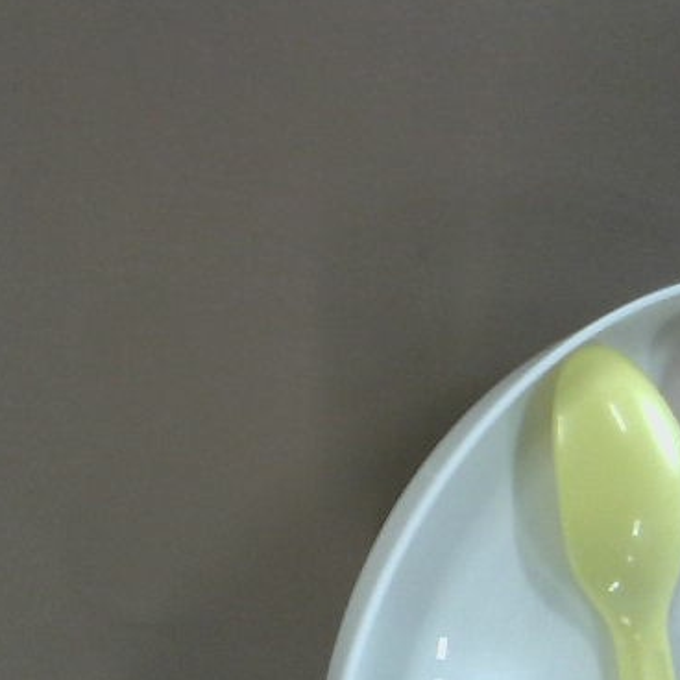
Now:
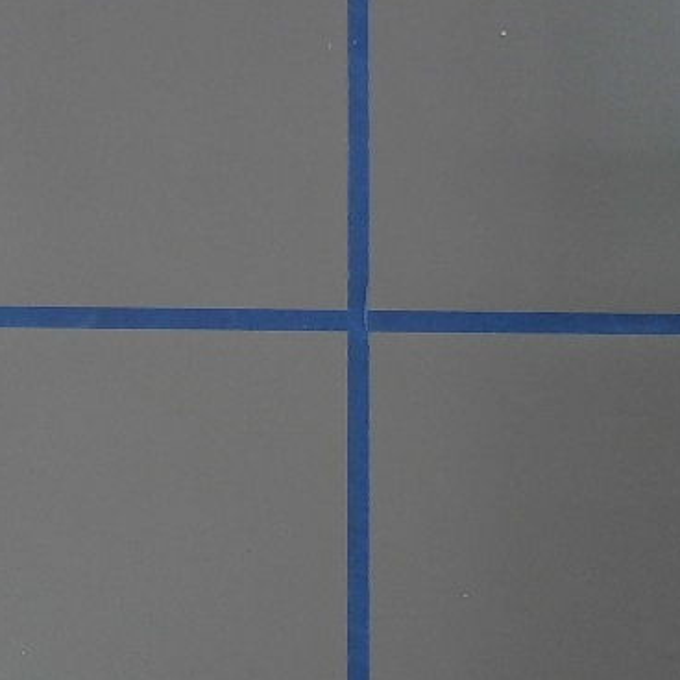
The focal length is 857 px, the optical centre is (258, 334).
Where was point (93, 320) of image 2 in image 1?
out of view
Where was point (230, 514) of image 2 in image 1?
out of view
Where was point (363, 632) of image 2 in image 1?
out of view
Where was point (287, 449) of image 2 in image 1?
out of view
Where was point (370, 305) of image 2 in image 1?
out of view
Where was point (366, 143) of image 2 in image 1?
out of view
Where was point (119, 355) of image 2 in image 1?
out of view
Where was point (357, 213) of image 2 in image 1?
out of view
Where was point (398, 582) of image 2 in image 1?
out of view
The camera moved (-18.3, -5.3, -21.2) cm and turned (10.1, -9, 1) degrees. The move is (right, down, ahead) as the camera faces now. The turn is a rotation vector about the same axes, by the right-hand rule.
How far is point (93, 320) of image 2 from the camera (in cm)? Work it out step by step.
In image 1: out of view, so can't triangulate
Depth by eye ≈ 39.7 cm
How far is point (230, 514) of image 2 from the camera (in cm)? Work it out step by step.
In image 1: out of view, so can't triangulate
Depth by eye ≈ 39.2 cm
